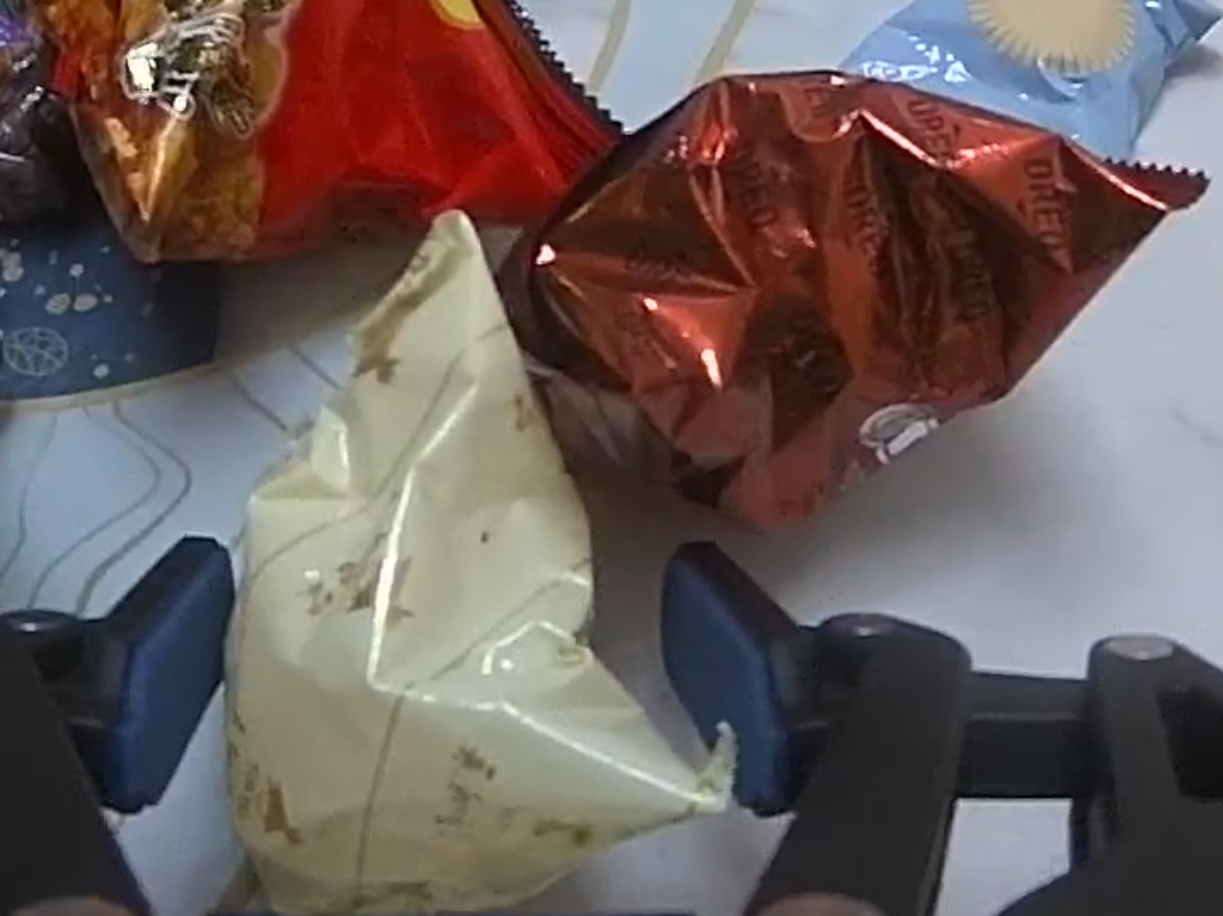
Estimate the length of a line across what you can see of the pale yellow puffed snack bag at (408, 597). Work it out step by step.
Actual span: about 4.0 cm
Edge pixels: (226, 688), (583, 511)
Span in pixels = sqrt((583 - 226)^2 + (688 - 511)^2) = 398 px
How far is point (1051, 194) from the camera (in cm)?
14.5
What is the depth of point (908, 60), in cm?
23.7
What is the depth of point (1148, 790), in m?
0.066
